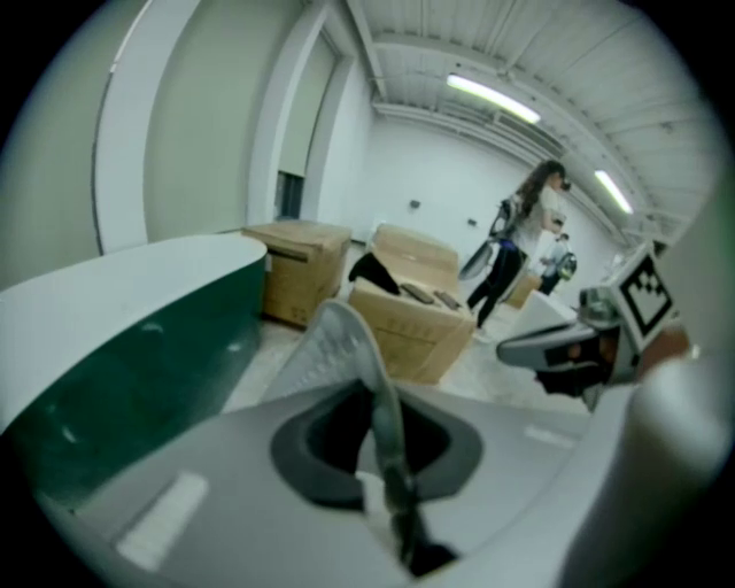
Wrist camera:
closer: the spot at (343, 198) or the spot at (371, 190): the spot at (343, 198)
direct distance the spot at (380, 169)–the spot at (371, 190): 0.4 m
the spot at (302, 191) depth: 1.7 m
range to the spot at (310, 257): 0.7 m
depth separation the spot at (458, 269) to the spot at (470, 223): 1.8 m
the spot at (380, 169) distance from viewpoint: 2.6 m
